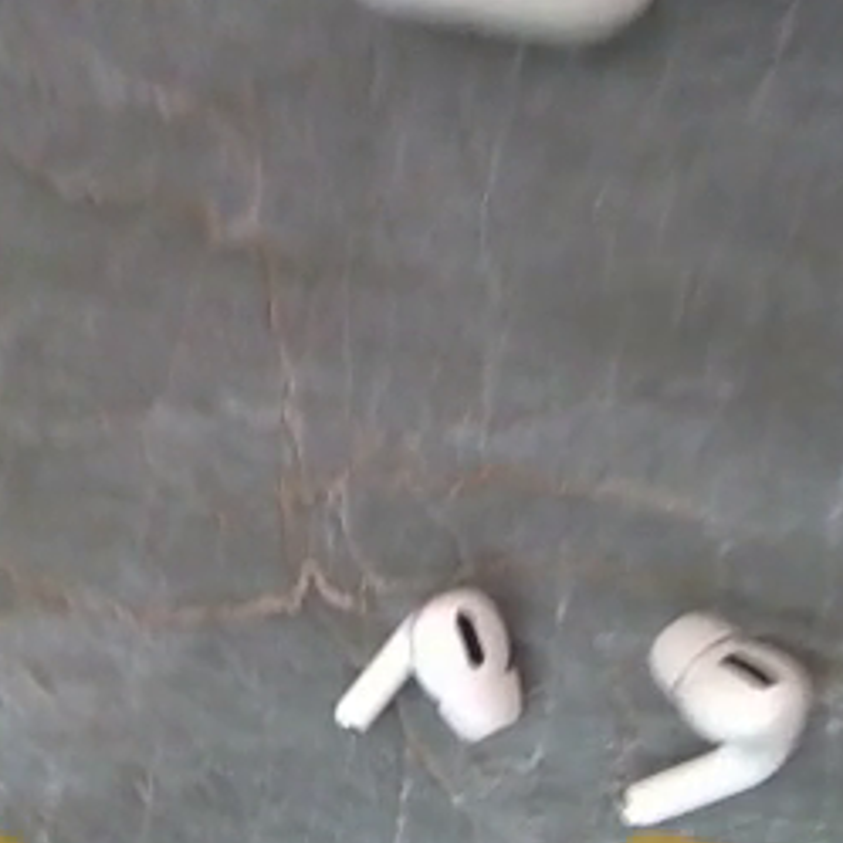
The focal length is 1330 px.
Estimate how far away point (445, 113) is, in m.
0.23
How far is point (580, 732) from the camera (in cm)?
19.9
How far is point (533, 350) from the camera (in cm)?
21.2
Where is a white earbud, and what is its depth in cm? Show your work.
Location: (743, 695)
Endpoints: (707, 804), (738, 634)
Apparent size = sqrt((738 - 707)^2 + (804 - 634)^2) = 173 px
Real size: about 2.5 cm
Depth = focal length * real size / apparent size = 1330 * 2.5 / 173 = 19.2 cm
